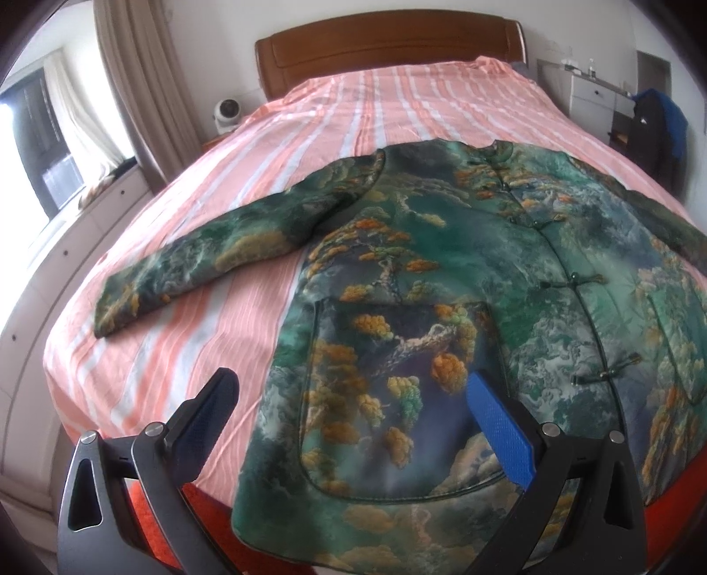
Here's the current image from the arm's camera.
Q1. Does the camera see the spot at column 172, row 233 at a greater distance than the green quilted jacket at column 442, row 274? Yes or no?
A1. Yes.

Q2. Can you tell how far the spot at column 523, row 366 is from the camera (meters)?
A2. 0.16 meters.

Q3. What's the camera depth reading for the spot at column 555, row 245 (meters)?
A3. 0.24 meters.

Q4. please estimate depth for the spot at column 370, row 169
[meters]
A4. 0.39 meters.

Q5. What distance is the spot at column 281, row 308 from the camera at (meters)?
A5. 0.27 meters.

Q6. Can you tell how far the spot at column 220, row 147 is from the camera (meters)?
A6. 1.00 meters.

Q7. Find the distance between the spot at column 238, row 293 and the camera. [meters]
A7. 0.30 meters.

